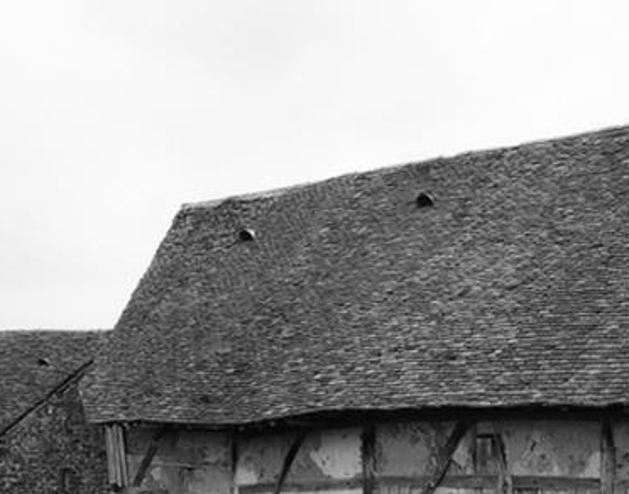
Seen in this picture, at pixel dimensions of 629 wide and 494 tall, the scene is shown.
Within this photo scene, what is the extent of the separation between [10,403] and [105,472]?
9.25m

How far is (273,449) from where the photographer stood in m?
18.5

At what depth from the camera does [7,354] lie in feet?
112

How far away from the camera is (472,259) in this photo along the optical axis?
62.5ft

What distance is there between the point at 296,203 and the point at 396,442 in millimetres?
9574

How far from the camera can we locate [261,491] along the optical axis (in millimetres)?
18468

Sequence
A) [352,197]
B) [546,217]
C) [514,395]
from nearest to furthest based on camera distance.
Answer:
[514,395], [546,217], [352,197]

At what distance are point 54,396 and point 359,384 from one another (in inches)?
417

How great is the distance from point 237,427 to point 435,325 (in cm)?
428

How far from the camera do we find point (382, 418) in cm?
1687

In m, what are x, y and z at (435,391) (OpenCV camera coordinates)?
(2.04, 2.44, 15.89)

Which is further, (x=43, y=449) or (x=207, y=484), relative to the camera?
(x=43, y=449)

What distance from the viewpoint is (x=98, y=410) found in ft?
68.2

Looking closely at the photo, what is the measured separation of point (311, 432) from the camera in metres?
18.0

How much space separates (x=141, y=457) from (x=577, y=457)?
9856mm

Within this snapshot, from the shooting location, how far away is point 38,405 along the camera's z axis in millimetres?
24426

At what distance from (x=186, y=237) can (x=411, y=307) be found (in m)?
9.37

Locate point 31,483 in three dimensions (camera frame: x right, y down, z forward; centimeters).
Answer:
(-692, 581, 2397)

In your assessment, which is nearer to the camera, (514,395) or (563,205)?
(514,395)

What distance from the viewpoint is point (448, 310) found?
705 inches

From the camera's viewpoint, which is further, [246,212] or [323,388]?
[246,212]

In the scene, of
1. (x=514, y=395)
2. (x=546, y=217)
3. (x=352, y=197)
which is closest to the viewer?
(x=514, y=395)

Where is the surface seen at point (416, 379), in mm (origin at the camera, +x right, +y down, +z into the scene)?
(1780, 2311, 16425)
